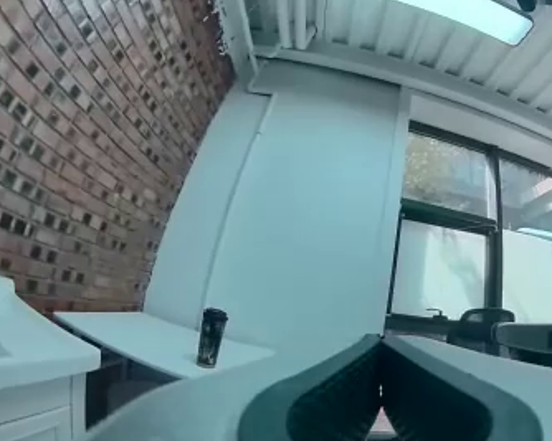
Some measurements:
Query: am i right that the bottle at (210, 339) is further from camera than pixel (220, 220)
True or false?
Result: False.
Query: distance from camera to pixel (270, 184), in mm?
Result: Its depth is about 1570 mm.
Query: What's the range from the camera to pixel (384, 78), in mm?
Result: It's 1649 mm away.
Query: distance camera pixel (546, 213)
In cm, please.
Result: About 142.9 cm.
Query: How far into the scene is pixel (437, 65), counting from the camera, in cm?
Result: It's about 150.1 cm away.
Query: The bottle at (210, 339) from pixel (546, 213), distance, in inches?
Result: I get 110.7 in.
